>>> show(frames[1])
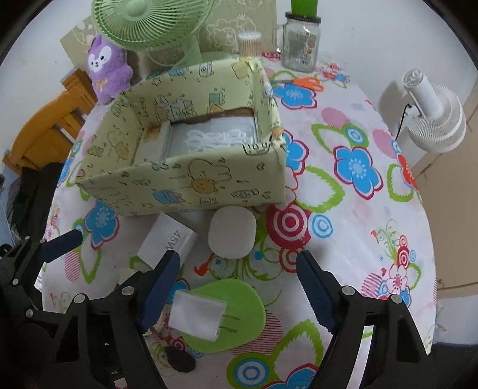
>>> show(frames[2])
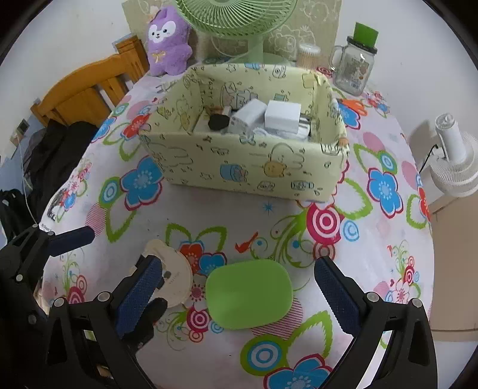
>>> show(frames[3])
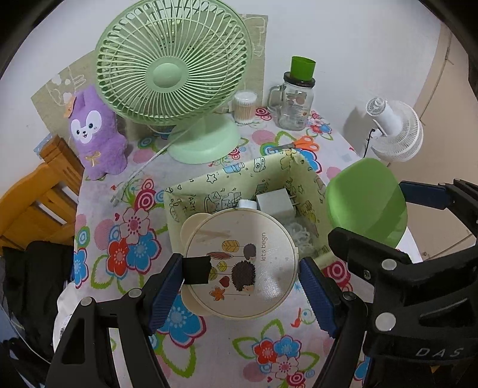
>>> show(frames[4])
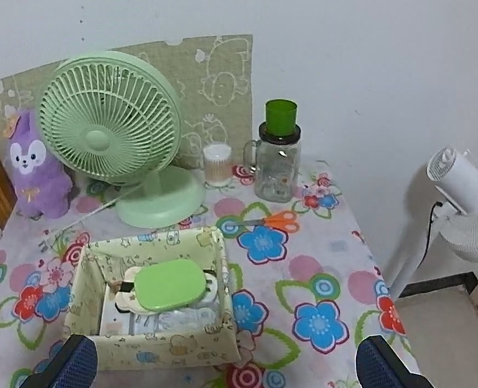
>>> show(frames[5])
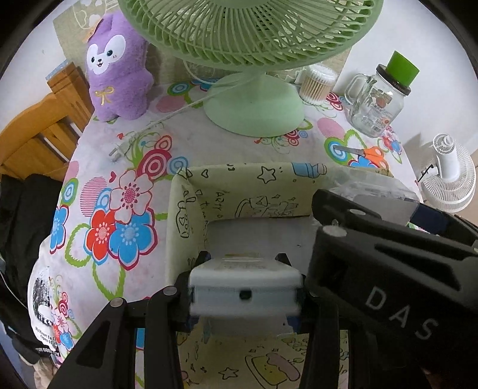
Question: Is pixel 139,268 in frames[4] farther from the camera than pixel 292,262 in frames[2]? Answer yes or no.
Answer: yes

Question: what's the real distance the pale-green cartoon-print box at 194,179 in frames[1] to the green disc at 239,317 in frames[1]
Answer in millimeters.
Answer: ~133 mm

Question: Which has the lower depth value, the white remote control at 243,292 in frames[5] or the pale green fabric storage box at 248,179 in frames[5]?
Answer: the white remote control

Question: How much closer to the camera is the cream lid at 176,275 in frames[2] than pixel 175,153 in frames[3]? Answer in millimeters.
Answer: 182 mm

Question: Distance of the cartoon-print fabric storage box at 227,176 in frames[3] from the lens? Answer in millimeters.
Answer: ~231 mm

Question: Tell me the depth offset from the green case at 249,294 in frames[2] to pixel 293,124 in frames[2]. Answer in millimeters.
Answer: ~36 mm

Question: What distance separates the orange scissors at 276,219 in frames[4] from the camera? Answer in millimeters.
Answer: ~596 mm

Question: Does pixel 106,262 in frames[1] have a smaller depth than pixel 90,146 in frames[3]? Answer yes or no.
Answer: yes

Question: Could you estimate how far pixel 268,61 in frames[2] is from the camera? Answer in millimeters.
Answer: ~335 mm

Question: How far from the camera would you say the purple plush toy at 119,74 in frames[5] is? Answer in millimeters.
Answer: ~177 mm

